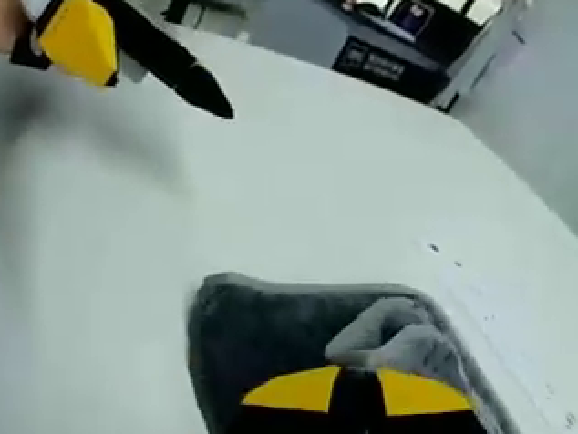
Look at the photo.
Please verify whether the lens is less than 1.1 m from pixel (451, 110). True or false? -> false
Estimate the distance between the camera and pixel (533, 168). (in metres) -> 2.18 m
Judging by depth only, is pixel (183, 210) nearer to the viewer than pixel (551, 154)? True or false? -> true
Estimate the camera's range to pixel (267, 41). (in metres) -> 2.71 m
From where this photo was taken, how far away is pixel (434, 217)? (in metres) -> 0.43 m
What's the distance from my viewpoint to pixel (518, 398)? (in metres) -> 0.25 m
How much distance lies between pixel (551, 154) and pixel (533, 168), point to point? (in metres) -> 0.17 m
